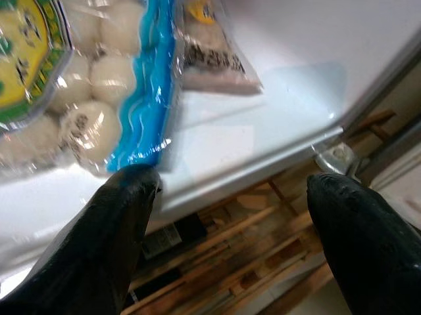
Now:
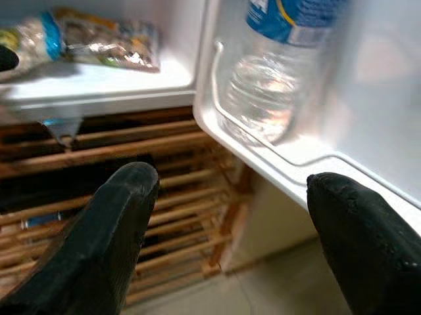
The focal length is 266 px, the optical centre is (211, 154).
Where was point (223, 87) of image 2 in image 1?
out of view
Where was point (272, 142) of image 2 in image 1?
out of view
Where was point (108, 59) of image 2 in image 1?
hidden
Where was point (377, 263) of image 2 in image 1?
on the gripper
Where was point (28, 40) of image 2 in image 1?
out of view
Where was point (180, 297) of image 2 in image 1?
out of view
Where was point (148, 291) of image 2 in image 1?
out of view
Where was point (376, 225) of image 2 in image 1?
on the gripper
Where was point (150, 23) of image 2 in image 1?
out of view
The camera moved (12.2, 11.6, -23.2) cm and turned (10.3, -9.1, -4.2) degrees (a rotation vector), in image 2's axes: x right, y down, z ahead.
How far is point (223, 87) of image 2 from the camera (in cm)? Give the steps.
Match in image 1: out of view, so can't triangulate
Depth by eye ≈ 24.7 cm
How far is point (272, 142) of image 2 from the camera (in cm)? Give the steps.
Match in image 1: out of view, so can't triangulate
Depth by eye ≈ 24.7 cm
